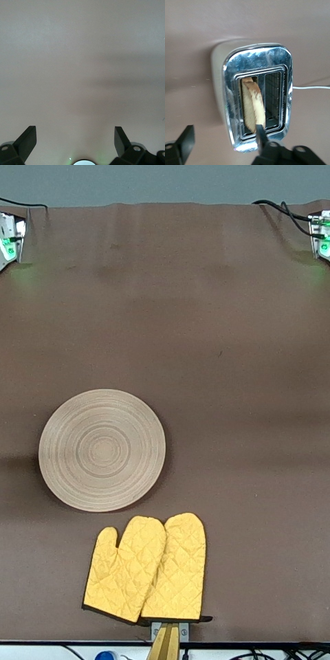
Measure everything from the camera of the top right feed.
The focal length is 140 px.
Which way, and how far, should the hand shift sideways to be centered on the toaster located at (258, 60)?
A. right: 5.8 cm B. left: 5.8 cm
A. right: 5.8 cm
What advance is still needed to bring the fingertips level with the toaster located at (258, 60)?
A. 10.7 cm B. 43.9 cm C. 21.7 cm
A. 10.7 cm
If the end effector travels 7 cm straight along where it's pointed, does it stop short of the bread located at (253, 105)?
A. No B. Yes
B. Yes
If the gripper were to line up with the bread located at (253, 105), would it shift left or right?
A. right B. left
A. right
